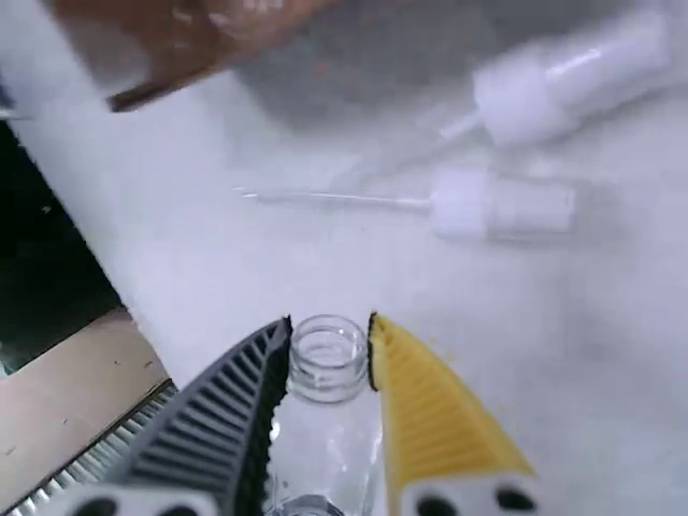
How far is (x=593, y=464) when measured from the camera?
182mm

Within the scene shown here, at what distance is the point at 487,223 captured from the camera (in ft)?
0.484

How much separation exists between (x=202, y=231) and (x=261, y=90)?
10.3cm

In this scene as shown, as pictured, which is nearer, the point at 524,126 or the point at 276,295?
the point at 524,126

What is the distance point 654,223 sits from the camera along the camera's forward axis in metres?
0.132

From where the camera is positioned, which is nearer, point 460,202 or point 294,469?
point 460,202

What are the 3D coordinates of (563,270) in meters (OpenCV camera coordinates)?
(0.069, 0.004, 0.154)

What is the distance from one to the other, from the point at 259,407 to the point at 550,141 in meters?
0.105

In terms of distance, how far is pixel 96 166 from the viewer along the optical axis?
31.1 cm

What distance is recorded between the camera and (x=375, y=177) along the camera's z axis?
0.586 feet

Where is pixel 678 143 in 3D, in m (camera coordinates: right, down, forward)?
(0.082, -0.028, 0.119)

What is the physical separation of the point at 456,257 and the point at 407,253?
0.020 meters

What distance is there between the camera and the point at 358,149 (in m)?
0.177

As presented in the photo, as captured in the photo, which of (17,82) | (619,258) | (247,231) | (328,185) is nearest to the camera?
(619,258)

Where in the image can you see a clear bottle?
(325, 371)

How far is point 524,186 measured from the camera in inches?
5.61

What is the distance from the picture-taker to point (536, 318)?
167 mm

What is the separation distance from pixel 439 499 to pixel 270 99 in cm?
15.8
